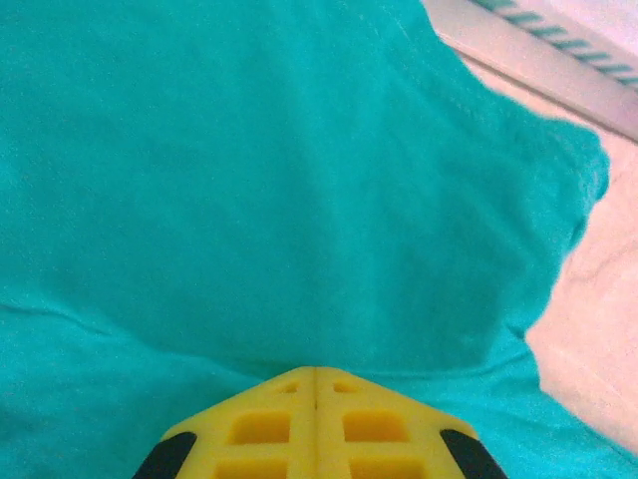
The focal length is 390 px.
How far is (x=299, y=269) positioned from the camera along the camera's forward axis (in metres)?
0.107

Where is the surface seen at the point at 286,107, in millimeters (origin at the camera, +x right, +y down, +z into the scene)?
(-7, -35, 102)

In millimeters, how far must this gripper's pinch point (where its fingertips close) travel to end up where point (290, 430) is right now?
28

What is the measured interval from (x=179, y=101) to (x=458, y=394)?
10.4 centimetres

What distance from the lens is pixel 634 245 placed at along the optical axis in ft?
0.463

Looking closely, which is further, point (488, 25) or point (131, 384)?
point (488, 25)

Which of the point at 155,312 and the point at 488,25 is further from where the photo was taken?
the point at 488,25

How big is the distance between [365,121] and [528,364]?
83 mm

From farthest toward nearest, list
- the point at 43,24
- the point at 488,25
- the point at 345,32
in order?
the point at 488,25 → the point at 345,32 → the point at 43,24

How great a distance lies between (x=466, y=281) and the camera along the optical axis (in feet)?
0.370

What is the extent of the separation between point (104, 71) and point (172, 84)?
1.6cm

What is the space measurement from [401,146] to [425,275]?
0.039 meters

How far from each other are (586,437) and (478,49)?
0.129m

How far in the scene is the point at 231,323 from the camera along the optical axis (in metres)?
0.101

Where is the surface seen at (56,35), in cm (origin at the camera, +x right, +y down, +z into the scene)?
(-6.0, -4.8, 9.1)

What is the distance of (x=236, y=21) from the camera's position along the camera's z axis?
0.102 m

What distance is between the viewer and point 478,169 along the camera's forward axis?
4.77 inches

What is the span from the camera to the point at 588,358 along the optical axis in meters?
0.131

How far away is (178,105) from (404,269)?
7.3 cm

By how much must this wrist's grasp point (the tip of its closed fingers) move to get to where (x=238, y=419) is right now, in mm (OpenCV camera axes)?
(-14, -3, -23)

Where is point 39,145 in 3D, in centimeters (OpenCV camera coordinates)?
(-6.2, -2.2, 8.7)

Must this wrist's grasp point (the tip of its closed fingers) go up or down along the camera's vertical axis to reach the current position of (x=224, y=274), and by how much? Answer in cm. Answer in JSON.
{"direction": "up", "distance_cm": 2.6}

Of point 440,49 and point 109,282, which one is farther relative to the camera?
point 440,49

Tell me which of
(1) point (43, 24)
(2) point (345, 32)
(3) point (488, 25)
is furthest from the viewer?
(3) point (488, 25)

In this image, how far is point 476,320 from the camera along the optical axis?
0.360ft

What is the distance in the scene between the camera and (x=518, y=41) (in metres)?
0.143

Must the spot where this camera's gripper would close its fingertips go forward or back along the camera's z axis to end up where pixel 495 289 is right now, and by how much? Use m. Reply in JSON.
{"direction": "forward", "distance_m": 0.020}
